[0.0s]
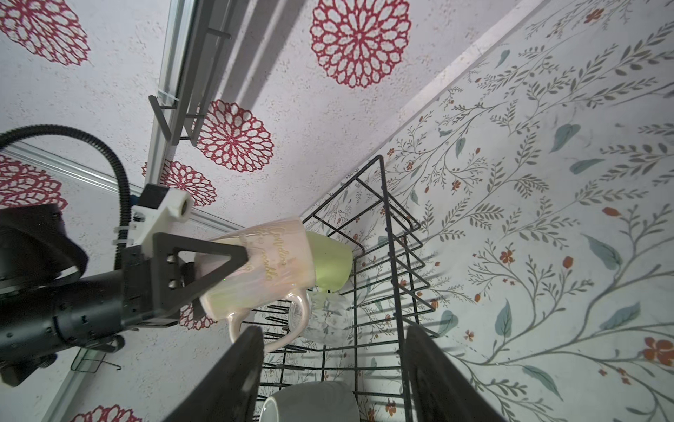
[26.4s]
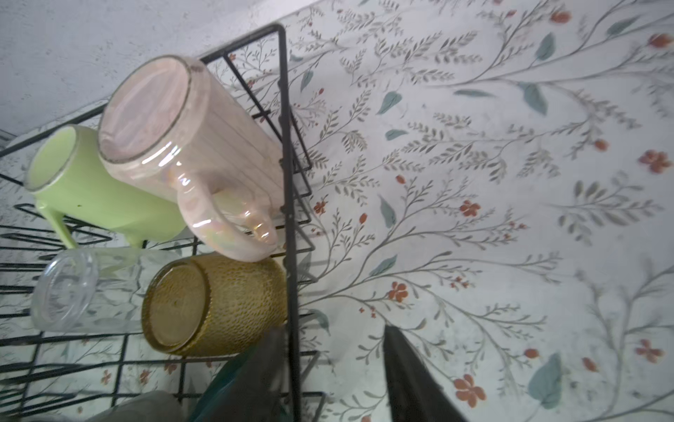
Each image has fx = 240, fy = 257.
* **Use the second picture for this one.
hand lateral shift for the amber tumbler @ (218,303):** Left 70 millimeters.
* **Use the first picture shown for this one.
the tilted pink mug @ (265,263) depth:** 242 millimeters.
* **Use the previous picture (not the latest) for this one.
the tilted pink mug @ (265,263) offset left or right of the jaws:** Left 72 millimeters.
